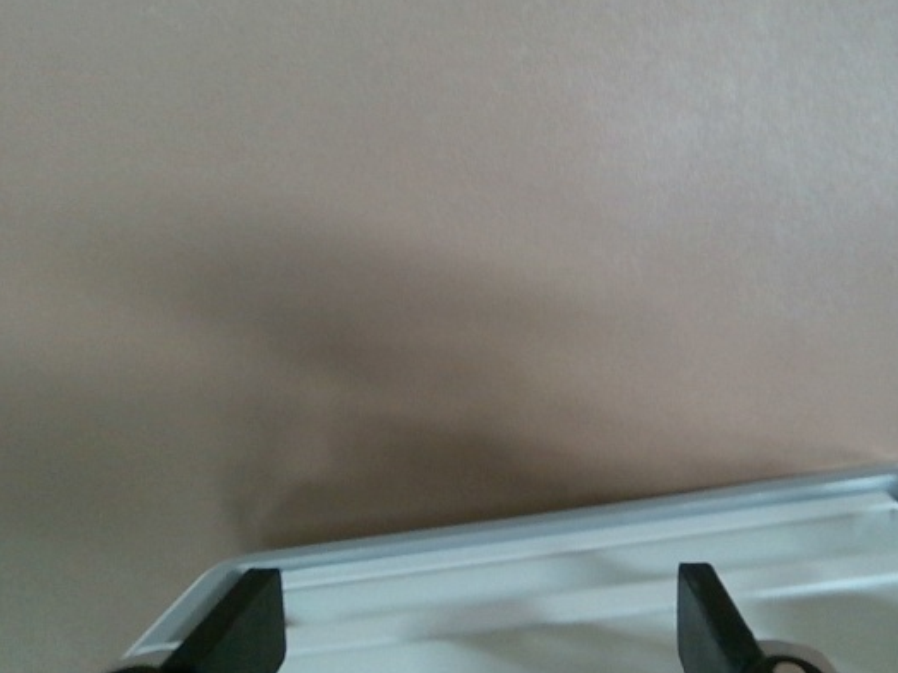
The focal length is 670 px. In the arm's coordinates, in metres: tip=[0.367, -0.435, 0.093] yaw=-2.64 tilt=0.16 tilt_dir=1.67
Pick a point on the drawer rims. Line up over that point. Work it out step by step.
Drawer rims: pixel (622, 569)
Going straight down, the gripper lands at: (513, 427)
Error right in the image ≈ 0.041 m
Error up in the image ≈ -0.040 m
Image right, in the arm's axes = (cos(yaw), sin(yaw)) = (cos(-2.64), sin(-2.64)) = (-0.877, -0.481)
Image up, in the arm's axes = (-sin(yaw), cos(yaw)) = (0.481, -0.877)
Move = error right × image right + error up × image up = 0.041 × (-0.877, -0.481) + (-0.040) × (0.481, -0.877) = (-0.055, 0.015) m
New position = tip + move = (0.367, -0.435) + (-0.055, 0.015) = (0.312, -0.420) m
Length of the move = √((-0.055)² + 0.015²) = 0.057 m
Lined up before the move (within 0.02 m)? 0.057 ≥ 0.02, so no
